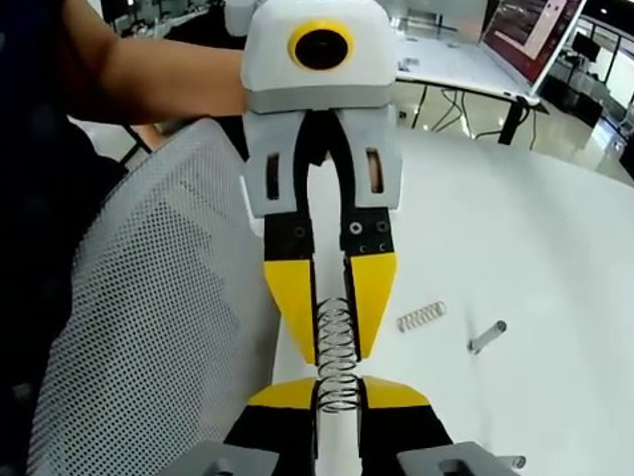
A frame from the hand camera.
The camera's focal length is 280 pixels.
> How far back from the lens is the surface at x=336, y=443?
approx. 19.3 cm
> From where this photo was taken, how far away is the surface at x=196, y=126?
approx. 21.8 cm
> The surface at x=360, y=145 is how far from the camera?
approx. 13.8 cm
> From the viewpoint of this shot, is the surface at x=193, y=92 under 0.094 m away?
no
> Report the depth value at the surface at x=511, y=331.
approx. 24.5 cm
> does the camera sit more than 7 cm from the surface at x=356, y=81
yes
